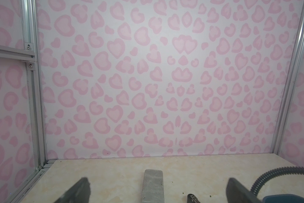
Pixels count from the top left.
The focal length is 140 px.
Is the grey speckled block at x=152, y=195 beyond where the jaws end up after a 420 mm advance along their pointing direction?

no

